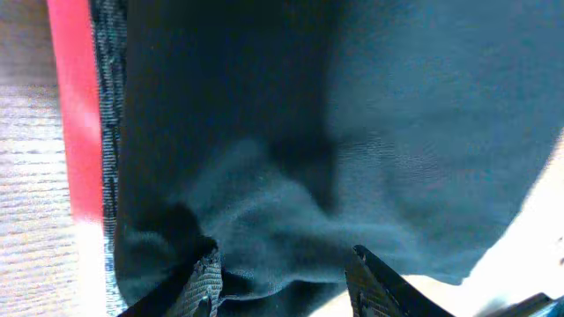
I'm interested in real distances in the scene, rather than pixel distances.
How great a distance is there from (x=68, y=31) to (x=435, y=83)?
0.148m

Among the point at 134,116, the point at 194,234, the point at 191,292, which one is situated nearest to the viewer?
the point at 191,292

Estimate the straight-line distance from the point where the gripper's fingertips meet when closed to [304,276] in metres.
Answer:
0.079

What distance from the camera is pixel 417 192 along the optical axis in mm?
167

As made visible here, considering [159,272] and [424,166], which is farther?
[424,166]

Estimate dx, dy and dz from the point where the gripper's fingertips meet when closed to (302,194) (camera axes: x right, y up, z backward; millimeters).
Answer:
(10, 17, -46)

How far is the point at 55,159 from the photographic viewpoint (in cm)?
10.3

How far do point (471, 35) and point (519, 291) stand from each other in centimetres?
49.5

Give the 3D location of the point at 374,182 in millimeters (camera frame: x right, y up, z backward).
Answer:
(48, -13, -152)

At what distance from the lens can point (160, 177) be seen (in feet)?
0.345

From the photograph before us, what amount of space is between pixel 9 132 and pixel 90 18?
50mm

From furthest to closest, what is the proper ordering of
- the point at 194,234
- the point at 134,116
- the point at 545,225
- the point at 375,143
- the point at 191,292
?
1. the point at 545,225
2. the point at 375,143
3. the point at 194,234
4. the point at 134,116
5. the point at 191,292

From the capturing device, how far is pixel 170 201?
0.363 feet

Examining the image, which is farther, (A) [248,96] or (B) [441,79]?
(B) [441,79]

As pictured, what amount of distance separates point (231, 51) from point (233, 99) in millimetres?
17

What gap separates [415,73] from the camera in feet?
0.427

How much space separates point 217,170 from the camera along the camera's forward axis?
0.115 meters

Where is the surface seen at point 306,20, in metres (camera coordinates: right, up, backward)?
(0.008, 0.049, -0.100)

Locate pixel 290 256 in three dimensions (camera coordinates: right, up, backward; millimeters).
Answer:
(3, -54, -158)

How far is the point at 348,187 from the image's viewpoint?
0.147 metres

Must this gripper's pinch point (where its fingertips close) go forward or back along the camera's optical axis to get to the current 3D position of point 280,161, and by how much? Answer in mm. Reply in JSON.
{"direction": "forward", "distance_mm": 33}

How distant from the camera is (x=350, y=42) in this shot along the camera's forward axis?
0.362ft

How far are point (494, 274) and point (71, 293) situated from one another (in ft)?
1.437

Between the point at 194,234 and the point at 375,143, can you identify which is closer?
the point at 194,234

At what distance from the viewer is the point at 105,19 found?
83 mm

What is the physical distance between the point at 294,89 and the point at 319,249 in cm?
9.6

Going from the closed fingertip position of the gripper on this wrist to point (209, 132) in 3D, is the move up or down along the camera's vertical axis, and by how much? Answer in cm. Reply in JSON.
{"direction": "up", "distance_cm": 4.4}
